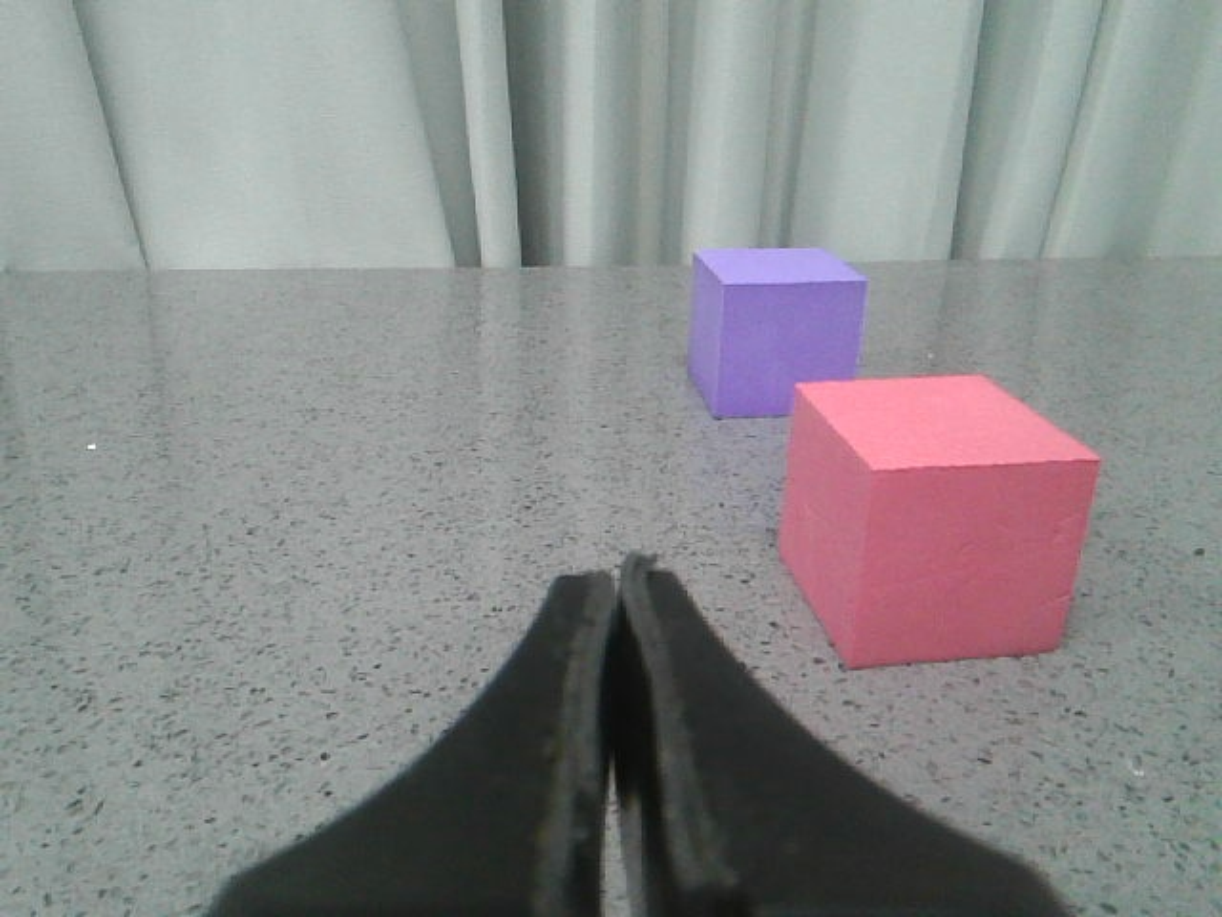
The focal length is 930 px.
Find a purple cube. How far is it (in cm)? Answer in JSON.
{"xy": [772, 329], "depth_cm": 38.7}
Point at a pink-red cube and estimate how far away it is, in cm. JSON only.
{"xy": [938, 514], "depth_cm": 23.2}
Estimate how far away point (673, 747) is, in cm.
7.7
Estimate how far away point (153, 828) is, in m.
0.197
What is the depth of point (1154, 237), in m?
0.710
